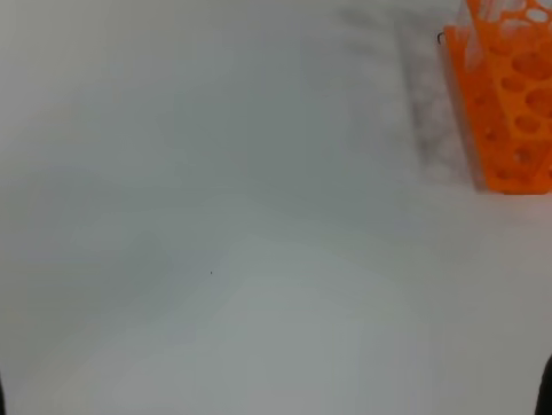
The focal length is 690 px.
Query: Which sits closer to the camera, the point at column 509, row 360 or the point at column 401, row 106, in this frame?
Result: The point at column 509, row 360.
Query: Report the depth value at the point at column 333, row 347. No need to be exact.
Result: Roughly 357 mm.
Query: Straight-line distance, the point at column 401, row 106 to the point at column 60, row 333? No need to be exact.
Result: Roughly 267 mm.
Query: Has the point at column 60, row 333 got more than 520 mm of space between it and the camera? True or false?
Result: False.
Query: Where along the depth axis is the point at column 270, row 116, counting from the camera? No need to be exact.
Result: Roughly 462 mm.
